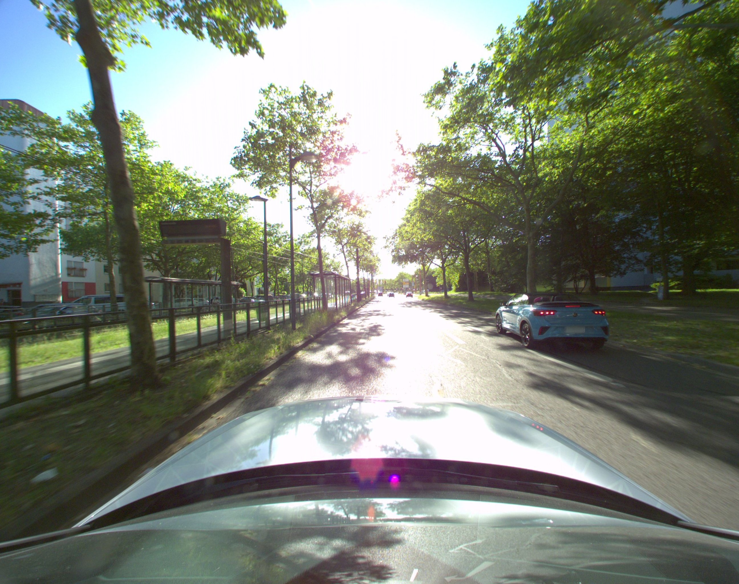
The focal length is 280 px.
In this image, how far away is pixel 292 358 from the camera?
6.18 metres

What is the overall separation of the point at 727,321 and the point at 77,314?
1615 centimetres

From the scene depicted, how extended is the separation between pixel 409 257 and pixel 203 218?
47.1m

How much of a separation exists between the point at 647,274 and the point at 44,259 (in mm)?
71101

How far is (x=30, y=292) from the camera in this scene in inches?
1105

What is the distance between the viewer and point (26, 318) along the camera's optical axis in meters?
2.97

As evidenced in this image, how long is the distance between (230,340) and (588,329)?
842 cm

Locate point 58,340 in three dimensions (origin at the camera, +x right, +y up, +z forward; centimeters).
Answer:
(-1145, -177, 1001)

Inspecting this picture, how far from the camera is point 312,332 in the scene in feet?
30.2

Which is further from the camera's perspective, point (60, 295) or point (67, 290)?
point (67, 290)

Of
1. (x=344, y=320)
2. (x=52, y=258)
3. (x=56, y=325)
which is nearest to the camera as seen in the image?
(x=56, y=325)

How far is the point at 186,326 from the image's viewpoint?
12899mm

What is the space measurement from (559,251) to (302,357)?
29.6 metres

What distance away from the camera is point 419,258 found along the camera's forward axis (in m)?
53.2

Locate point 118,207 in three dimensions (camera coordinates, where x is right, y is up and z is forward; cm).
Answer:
(-327, 105, 352)

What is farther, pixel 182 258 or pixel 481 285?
pixel 481 285

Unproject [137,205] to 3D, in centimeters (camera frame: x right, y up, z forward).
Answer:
(-323, 115, 377)

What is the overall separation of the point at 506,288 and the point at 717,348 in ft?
120

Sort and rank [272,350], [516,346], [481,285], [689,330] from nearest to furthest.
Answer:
[272,350] → [516,346] → [689,330] → [481,285]

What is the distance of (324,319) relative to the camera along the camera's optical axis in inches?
439

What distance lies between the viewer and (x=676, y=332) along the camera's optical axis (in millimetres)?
8092

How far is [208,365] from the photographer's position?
481 centimetres

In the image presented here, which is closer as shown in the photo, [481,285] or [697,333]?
[697,333]
